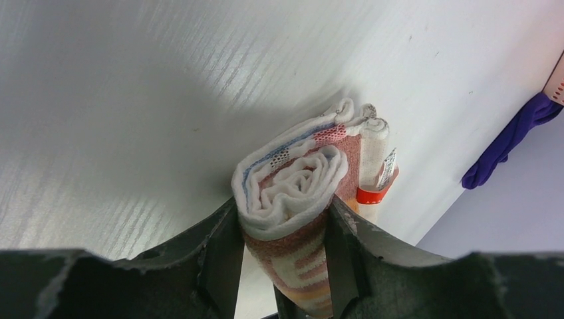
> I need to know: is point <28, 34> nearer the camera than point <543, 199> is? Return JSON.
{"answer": true}
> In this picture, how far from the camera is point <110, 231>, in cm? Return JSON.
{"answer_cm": 10.9}
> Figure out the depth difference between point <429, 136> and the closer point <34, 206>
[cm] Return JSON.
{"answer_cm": 19.3}
